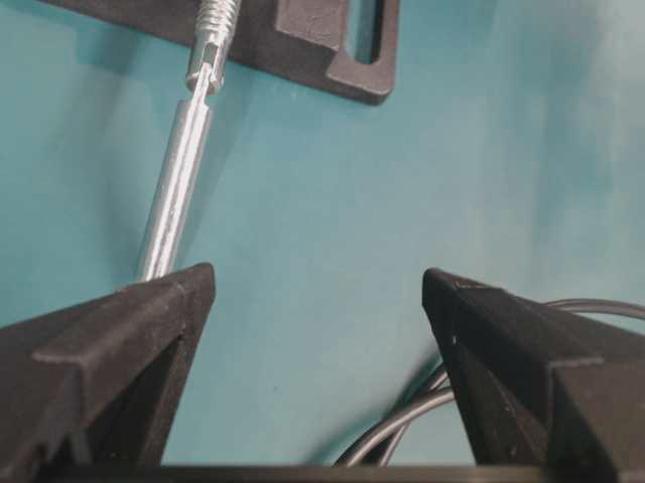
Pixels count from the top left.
How much is the distance from point (497, 72) to point (59, 21), in cm?
=> 19.9
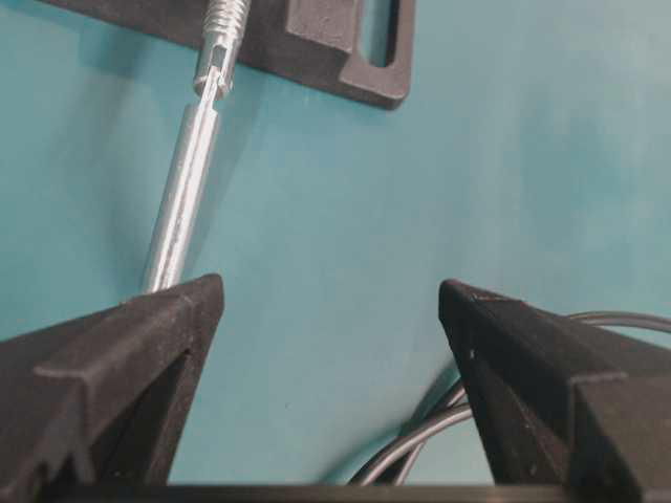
How much is the distance from point (345, 420) to point (107, 356), in cm?
=> 13.7
